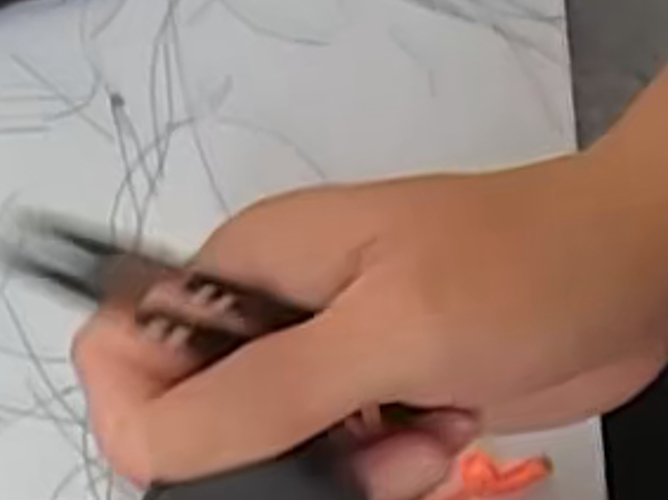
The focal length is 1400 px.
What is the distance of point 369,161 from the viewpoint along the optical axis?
0.412m

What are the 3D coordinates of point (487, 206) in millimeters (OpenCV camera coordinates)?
(27, -8, 252)

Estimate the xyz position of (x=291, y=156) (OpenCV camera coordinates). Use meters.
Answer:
(-0.013, -0.027, 0.407)

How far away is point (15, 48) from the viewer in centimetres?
40.5

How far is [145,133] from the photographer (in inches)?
15.76

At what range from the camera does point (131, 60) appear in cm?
40.6

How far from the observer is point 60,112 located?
400mm

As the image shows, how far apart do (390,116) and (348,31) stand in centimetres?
2.9

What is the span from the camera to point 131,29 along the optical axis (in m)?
0.411

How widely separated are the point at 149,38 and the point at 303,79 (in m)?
0.046

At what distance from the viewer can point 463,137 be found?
41.5 cm

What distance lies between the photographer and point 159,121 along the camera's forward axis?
1.314ft

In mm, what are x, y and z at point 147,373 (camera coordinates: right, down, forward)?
(-34, 22, 252)

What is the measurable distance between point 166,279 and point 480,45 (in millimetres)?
212

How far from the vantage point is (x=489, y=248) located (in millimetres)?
244
